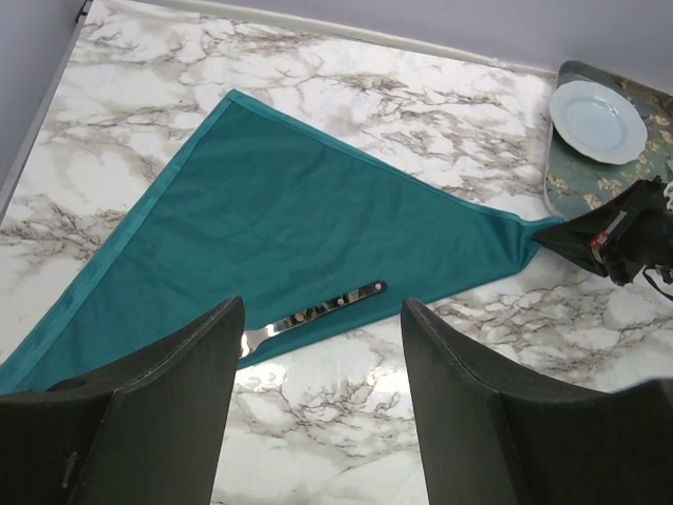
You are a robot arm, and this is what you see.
Measured from the camera, the point at 435,490 is 3.9 inches away.
The scene depth at the point at 577,480 is 1.8 inches.
Comparing the napkin at 294,205 and the table at 347,421, the smaller distance from the camera belongs to the table.
The point at 201,65 is more remote from the camera than the utensil at 328,306 by 4.1 inches.
Between the point at 115,401 and the point at 591,343, the one that lies farther from the camera is the point at 591,343.
